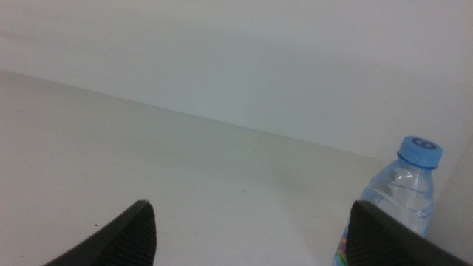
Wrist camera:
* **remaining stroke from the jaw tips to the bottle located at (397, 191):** 139 mm
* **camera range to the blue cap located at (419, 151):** 254 mm
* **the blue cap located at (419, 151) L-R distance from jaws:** 131 mm right
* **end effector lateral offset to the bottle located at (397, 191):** 124 mm right
